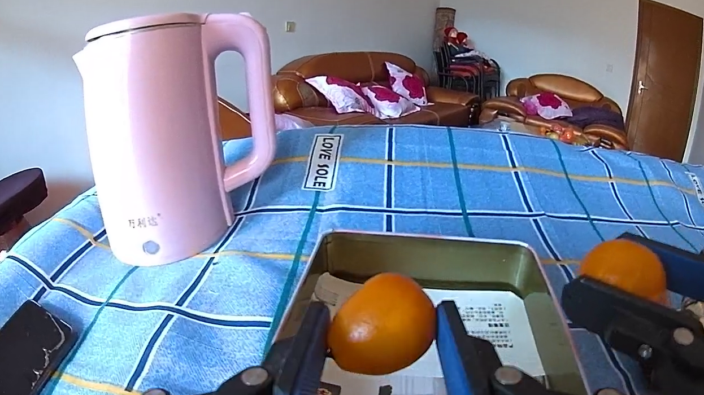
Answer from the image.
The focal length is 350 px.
[request] What horizontal direction, left or right, takes the blue checked cloth @ x=179, y=327 to the orange @ x=383, y=327 in this picture?
[reply] right
[request] Moving the orange @ x=383, y=327 horizontally to reach the pink kettle: right or left?
[reply] left
[request] Toward the pink kettle, does the orange @ x=383, y=327 need to move up or down in the image?
[reply] up
